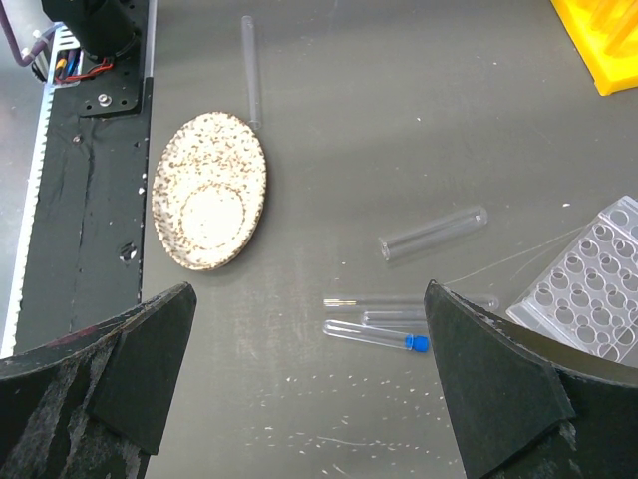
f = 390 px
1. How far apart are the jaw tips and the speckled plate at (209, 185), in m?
0.272
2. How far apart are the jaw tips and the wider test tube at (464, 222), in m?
0.254
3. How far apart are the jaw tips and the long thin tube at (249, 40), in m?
0.399
